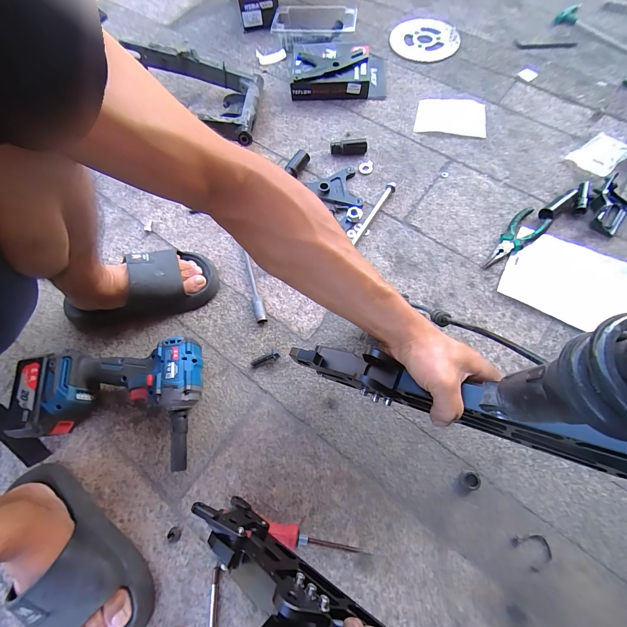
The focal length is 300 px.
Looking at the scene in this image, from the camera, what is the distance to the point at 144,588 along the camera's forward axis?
0.385m

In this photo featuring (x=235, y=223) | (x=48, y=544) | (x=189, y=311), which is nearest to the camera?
(x=235, y=223)

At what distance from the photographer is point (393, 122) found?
66.8 centimetres

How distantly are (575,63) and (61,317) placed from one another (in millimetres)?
1226

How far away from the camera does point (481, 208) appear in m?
0.581

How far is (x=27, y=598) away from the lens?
333 millimetres

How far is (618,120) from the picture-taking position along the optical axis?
63.8 cm

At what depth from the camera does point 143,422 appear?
0.460 m

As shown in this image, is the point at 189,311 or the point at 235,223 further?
the point at 189,311

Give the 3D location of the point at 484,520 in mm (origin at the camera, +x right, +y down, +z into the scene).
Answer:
(228, 275, 400)

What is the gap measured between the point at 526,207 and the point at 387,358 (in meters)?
0.497

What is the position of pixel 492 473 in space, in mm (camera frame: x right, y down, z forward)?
(251, 224, 421)

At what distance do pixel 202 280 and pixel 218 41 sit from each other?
703 mm

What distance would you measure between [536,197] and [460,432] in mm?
475

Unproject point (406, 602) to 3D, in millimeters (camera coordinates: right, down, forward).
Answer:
(117, 362, 377)

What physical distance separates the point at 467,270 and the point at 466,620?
0.490 m

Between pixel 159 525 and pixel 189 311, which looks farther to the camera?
pixel 189 311

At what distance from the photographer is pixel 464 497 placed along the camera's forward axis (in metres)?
0.413

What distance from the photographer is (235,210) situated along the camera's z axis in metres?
0.252

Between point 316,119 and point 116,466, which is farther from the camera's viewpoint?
point 316,119

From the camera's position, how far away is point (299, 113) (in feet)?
2.264

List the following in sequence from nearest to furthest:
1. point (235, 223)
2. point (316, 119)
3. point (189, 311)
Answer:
point (235, 223) → point (189, 311) → point (316, 119)

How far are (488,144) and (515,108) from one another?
13.4cm
